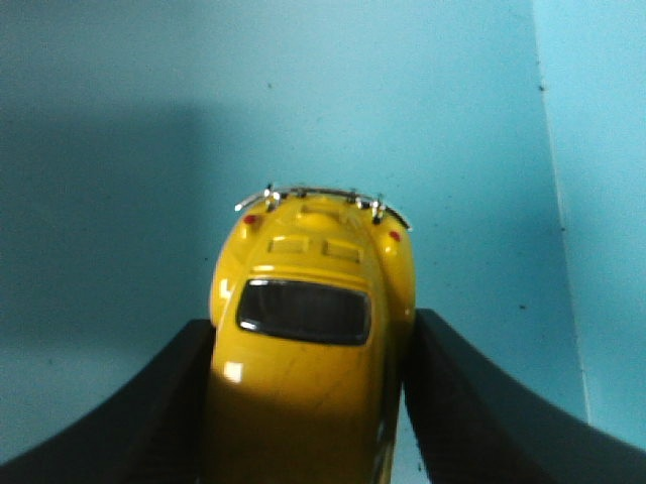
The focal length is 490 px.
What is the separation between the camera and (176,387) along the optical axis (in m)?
0.083

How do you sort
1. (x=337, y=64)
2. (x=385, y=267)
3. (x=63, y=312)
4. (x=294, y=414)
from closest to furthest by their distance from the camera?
(x=294, y=414) < (x=385, y=267) < (x=63, y=312) < (x=337, y=64)

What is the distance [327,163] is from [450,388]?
112 millimetres

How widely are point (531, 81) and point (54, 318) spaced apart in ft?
0.642

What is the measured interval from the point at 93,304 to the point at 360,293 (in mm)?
119

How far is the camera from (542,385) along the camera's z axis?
7.22 inches

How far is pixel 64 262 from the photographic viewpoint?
17.3cm

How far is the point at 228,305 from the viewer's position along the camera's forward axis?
0.095 m

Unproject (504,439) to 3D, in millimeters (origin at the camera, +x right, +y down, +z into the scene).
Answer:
(25, 31, 69)

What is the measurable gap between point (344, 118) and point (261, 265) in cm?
10.7

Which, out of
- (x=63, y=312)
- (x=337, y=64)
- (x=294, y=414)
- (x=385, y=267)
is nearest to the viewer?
(x=294, y=414)

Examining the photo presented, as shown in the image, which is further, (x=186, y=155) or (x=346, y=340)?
(x=186, y=155)

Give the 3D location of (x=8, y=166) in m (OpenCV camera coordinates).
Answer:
(-0.110, -0.018, 0.174)

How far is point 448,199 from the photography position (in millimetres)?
189

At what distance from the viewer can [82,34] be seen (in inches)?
7.15

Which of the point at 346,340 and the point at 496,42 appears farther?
the point at 496,42

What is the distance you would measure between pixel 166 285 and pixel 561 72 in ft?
0.524

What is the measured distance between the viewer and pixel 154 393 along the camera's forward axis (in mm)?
81

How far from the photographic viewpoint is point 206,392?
0.094 m

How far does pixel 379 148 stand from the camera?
189mm

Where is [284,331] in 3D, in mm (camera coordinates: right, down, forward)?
(-7, 20, 89)

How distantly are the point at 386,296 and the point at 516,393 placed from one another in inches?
1.32

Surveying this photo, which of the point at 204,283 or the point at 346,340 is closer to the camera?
the point at 346,340
